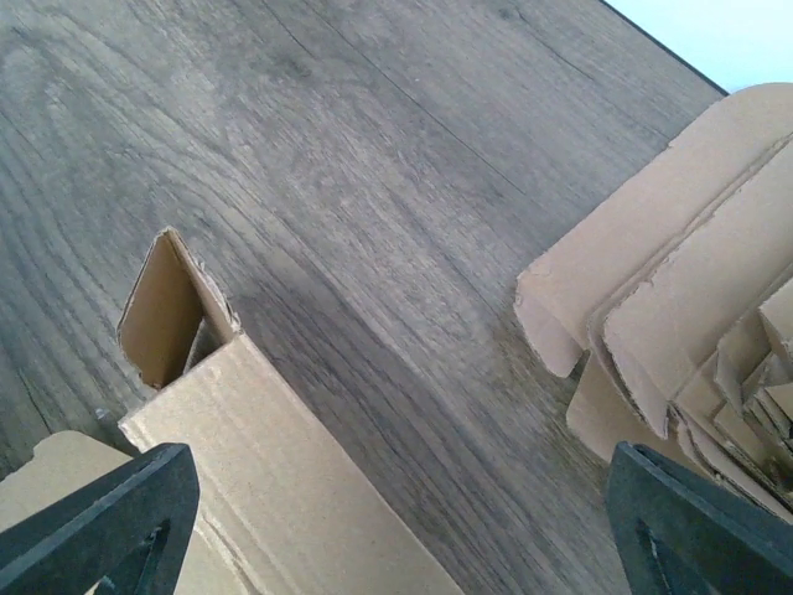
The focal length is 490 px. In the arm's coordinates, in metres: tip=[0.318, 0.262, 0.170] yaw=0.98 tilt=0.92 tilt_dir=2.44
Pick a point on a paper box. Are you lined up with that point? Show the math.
Paper box: pixel (295, 521)
Going straight down, the gripper lands at: (371, 497)
Offset right in the picture ≈ -0.022 m
Offset up in the picture ≈ -0.008 m
Picture right, in the arm's axes = (cos(yaw), sin(yaw)) = (cos(0.98), sin(0.98)) = (0.557, 0.830)
Picture up, in the arm's axes = (-sin(yaw), cos(yaw)) = (-0.830, 0.557)
Move = offset right × picture right + offset up × picture up = -0.022 × (0.557, 0.830) + (-0.008) × (-0.830, 0.557) = (-0.006, -0.023) m
Goal = tip + move = (0.318, 0.262) + (-0.006, -0.023) = (0.312, 0.239) m
Length of the move = √((-0.006)² + (-0.023)²) = 0.024 m
Lined up (within 0.02 m)? 0.024 ≥ 0.02, so no
